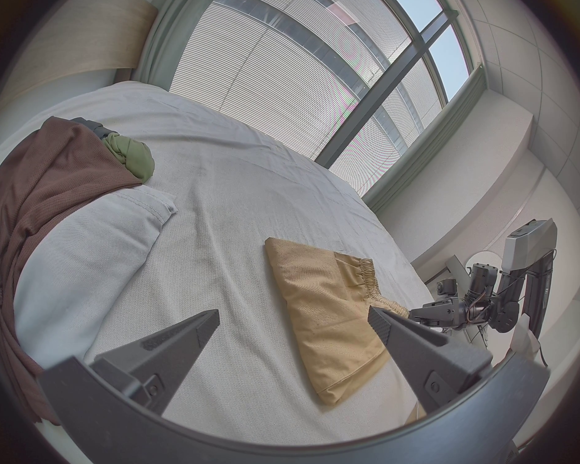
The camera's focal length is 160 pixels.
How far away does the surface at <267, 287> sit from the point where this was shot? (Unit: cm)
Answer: That's 23.6 centimeters.
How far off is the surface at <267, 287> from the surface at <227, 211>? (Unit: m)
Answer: My estimate is 0.159 meters.
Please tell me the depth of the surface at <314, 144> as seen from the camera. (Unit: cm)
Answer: It's 128.4 centimeters away.
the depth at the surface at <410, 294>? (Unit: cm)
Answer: I'd say 52.7 centimeters.
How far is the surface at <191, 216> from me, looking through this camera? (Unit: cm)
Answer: The depth is 23.5 centimeters.
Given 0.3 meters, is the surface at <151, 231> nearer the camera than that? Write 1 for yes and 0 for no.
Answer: 1
